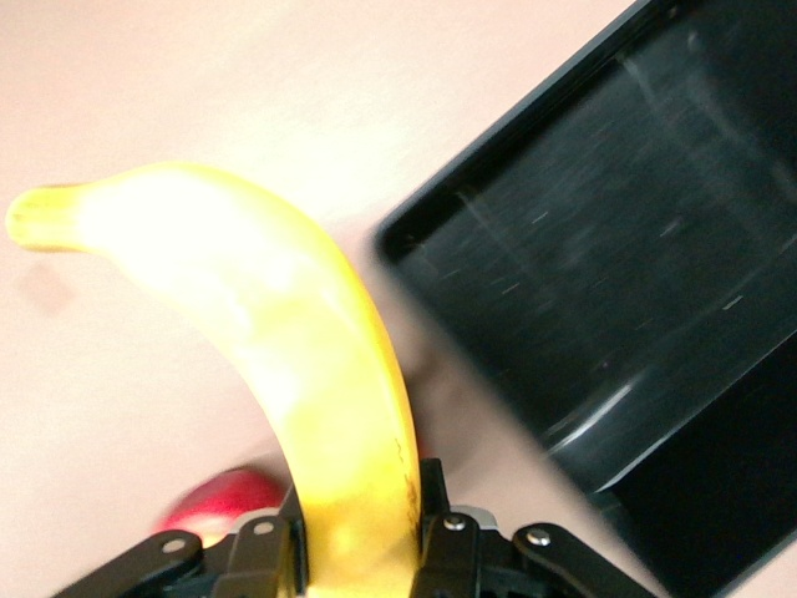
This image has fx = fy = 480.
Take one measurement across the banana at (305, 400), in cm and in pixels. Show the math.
Actual size ≈ 11.2 cm
Opposite edges: (118, 175), (417, 534)
Size in the image = √((417 − 118)² + (534 − 175)²) = 467 px
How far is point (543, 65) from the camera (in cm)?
29.2
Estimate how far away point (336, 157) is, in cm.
29.2
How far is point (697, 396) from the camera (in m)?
0.32
